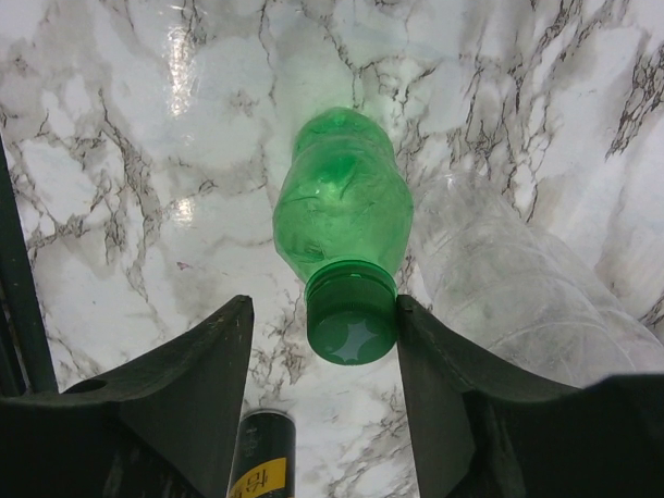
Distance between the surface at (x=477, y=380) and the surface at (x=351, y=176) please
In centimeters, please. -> About 10.9 centimeters.
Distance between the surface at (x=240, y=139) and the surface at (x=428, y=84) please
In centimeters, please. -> About 11.7 centimeters.
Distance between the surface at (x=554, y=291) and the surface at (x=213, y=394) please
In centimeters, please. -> About 13.5 centimeters.
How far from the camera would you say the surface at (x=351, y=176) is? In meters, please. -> Approximately 0.169 meters.
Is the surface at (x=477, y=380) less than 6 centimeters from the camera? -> no
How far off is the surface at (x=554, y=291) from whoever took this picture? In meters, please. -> Estimated at 0.168 meters.
